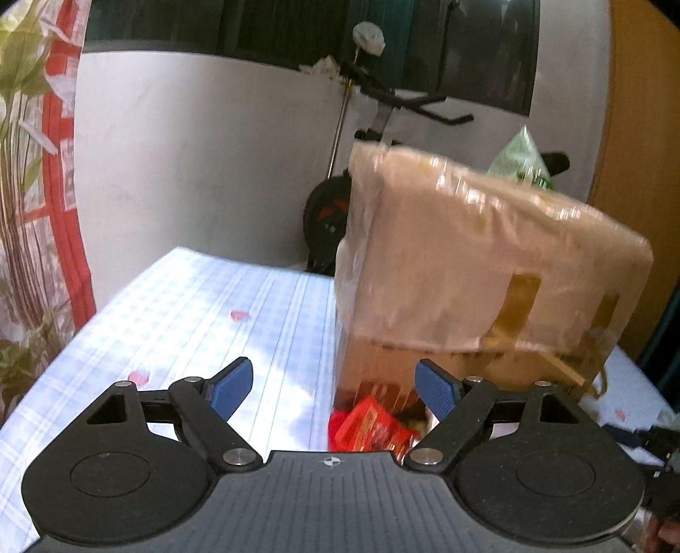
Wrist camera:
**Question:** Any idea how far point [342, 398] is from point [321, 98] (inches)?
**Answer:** Approximately 57.4 inches.

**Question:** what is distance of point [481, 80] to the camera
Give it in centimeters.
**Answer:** Approximately 107.2 centimeters.

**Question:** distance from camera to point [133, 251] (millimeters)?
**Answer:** Approximately 952 millimeters.

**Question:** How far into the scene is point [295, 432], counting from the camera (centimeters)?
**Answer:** Approximately 25.7 centimeters.

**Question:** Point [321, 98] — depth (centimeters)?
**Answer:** Approximately 132.7 centimeters.

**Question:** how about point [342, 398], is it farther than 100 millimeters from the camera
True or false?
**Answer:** True.

